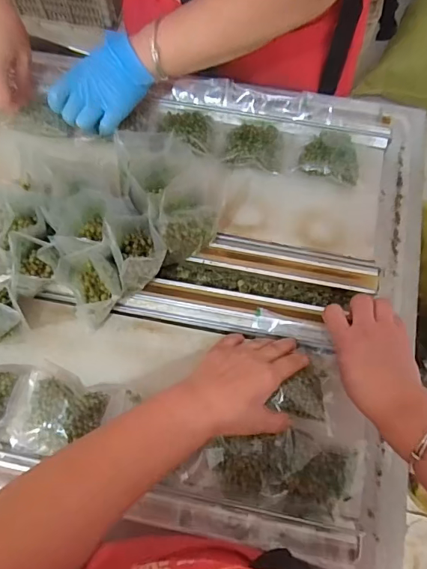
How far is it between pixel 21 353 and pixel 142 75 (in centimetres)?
35.3

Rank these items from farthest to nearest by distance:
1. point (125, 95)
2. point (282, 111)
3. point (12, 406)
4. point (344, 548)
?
point (282, 111)
point (125, 95)
point (12, 406)
point (344, 548)

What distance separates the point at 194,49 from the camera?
0.497 m

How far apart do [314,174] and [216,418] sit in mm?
341

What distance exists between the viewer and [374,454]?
501 millimetres

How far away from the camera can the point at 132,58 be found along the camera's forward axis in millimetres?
530

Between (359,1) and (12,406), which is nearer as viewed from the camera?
(12,406)

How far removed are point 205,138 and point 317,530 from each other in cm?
46.4

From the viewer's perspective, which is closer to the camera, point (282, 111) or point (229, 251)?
point (229, 251)

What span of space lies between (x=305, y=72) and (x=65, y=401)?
0.517 meters

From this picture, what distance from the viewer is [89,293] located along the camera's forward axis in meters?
0.480

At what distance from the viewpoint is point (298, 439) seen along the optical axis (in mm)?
463

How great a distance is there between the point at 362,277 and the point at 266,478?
0.250 metres

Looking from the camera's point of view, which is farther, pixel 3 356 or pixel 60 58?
pixel 60 58

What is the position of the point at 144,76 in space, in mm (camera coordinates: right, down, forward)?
(-81, -245, 536)

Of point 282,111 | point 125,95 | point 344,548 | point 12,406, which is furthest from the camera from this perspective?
point 282,111

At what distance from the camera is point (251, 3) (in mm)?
459

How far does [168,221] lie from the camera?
18.52 inches

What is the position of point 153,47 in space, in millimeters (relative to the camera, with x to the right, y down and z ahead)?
(-69, -271, 521)

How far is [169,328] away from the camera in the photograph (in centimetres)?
52.3

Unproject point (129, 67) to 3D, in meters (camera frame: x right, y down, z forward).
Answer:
(-0.097, -0.253, 0.531)

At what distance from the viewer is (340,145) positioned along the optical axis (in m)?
0.572

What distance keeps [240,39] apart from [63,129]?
0.251m
